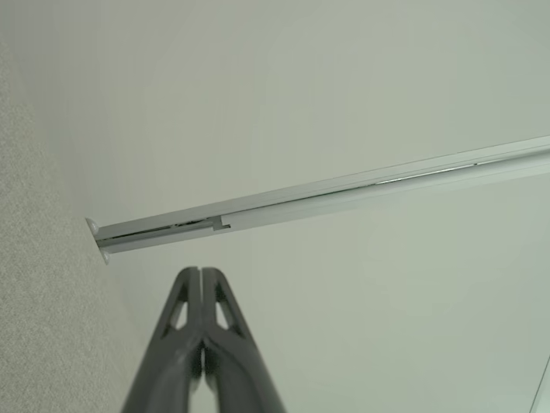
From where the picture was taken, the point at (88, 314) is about 12.5 in away.
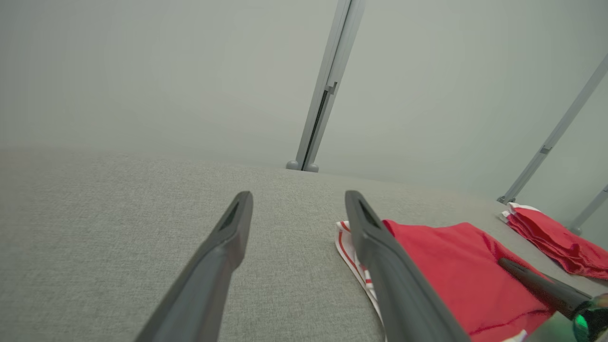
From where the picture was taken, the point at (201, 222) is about 9.7 in away.
